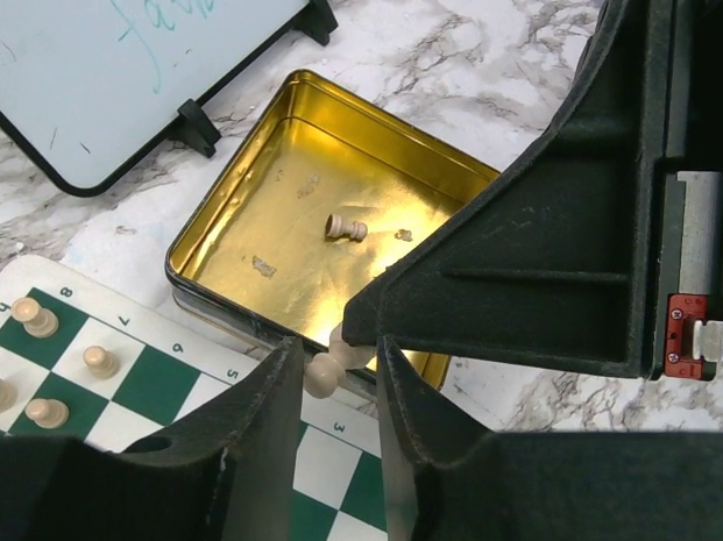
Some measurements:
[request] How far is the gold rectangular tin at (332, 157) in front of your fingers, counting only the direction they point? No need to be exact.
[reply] 9 inches.
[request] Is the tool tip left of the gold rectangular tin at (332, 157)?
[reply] No.
